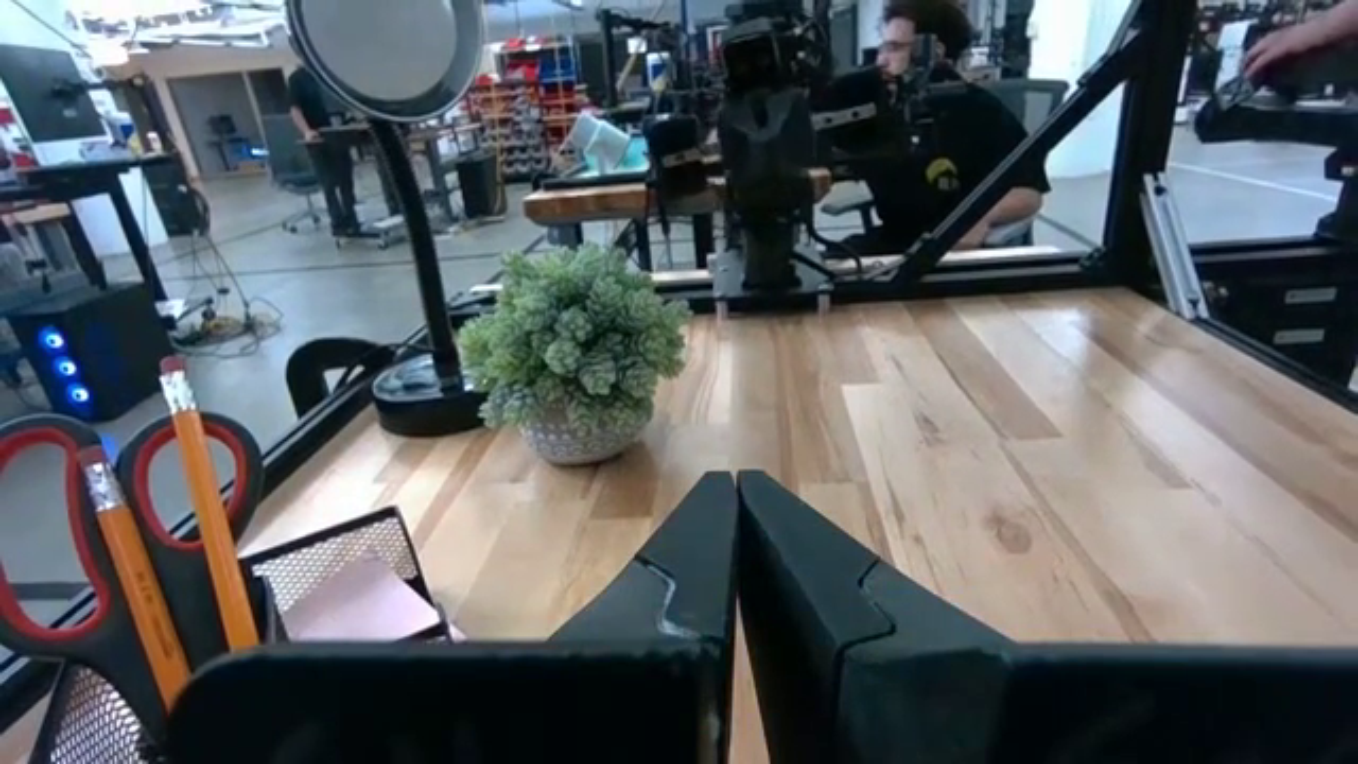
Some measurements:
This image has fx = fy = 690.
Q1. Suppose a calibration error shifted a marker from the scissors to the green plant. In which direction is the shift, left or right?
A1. right

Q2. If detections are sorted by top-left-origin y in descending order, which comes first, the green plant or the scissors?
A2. the scissors

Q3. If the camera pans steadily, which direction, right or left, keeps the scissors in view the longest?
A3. left

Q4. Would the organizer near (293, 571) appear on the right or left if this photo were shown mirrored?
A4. right

